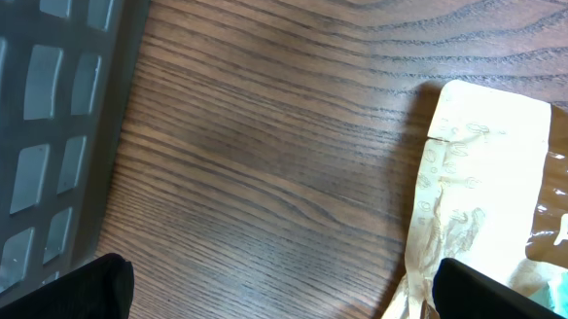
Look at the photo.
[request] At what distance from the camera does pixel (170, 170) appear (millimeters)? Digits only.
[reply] 187
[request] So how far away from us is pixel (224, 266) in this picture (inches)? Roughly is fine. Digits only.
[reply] 8
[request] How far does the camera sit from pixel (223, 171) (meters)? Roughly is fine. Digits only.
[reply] 0.18
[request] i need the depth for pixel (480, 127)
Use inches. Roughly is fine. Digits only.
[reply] 5
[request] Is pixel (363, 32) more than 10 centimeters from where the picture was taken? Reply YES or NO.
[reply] YES
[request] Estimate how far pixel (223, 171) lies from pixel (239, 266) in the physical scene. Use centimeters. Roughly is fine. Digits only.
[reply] 6
